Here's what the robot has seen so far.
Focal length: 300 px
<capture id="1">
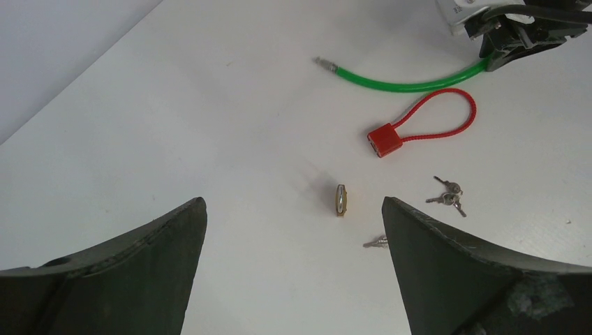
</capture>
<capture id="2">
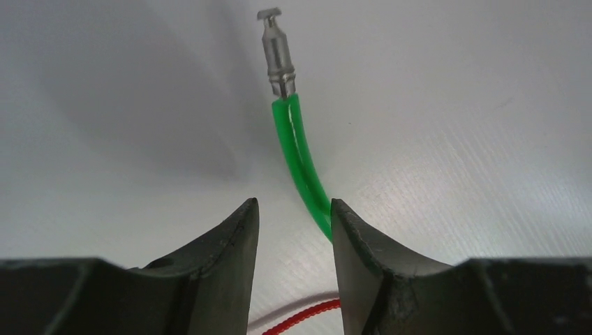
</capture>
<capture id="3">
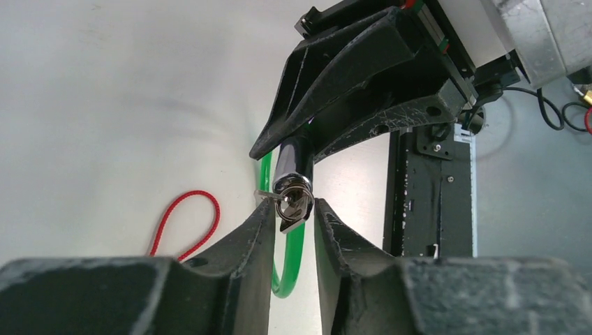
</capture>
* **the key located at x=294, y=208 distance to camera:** 0.15 meters
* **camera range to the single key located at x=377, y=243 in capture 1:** 0.36 meters
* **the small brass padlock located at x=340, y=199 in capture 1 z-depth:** 0.34 meters
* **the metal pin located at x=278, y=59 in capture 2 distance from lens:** 0.13 meters
